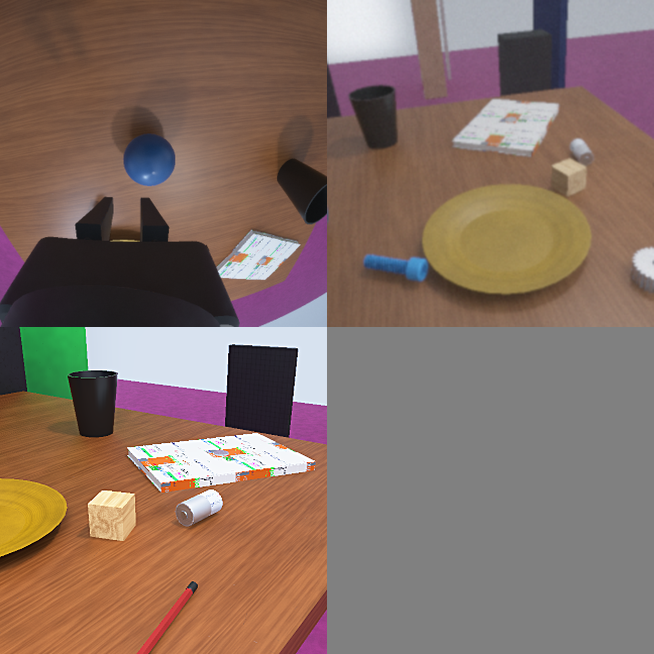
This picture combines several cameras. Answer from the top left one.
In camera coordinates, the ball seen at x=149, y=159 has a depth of 0.250m.
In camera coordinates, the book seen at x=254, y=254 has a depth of 0.479m.
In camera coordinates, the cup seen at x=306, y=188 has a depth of 0.306m.
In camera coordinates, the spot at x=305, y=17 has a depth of 0.257m.
